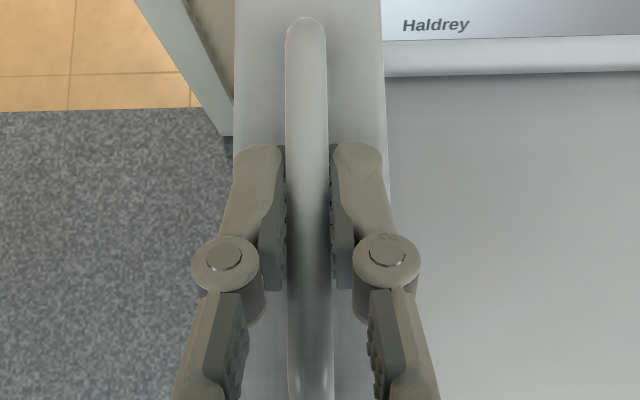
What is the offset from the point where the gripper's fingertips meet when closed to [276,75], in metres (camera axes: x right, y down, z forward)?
(-0.010, -0.035, 0.025)

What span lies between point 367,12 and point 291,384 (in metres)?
0.105

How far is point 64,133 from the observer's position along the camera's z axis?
1.242 metres

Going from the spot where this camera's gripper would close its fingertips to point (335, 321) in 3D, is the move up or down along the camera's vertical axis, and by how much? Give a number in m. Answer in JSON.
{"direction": "down", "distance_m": 0.032}

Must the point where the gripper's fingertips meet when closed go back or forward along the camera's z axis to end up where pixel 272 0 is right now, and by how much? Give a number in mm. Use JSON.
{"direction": "forward", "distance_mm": 30}

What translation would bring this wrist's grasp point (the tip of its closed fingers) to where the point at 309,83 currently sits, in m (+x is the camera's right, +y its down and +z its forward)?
(0.000, -0.026, -0.004)

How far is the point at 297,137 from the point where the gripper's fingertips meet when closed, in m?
0.015

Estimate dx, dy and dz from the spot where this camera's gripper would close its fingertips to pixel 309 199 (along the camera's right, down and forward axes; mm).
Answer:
(0, 1, -10)

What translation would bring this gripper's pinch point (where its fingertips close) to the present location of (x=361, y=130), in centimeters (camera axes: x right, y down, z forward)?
(1.4, -1.9, 2.1)

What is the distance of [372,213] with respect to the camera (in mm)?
104

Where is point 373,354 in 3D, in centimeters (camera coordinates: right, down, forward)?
(0.9, 2.6, 8.6)

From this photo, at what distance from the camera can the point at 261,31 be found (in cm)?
14.8

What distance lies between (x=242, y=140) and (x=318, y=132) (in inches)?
1.36

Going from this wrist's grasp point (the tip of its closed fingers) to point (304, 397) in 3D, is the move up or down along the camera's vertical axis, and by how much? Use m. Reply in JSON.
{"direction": "down", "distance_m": 0.042}

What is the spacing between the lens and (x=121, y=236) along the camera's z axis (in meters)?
1.189

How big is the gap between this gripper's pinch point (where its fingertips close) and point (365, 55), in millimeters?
51

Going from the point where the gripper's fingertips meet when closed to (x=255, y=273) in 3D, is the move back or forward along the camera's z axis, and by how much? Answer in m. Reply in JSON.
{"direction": "back", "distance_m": 0.026}

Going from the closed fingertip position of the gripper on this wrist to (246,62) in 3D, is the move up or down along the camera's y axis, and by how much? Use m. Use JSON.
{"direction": "up", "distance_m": 0.039}

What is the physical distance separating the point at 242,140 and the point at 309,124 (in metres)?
0.034

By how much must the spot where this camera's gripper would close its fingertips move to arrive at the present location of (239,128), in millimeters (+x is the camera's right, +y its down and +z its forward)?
(-20, -20, 22)
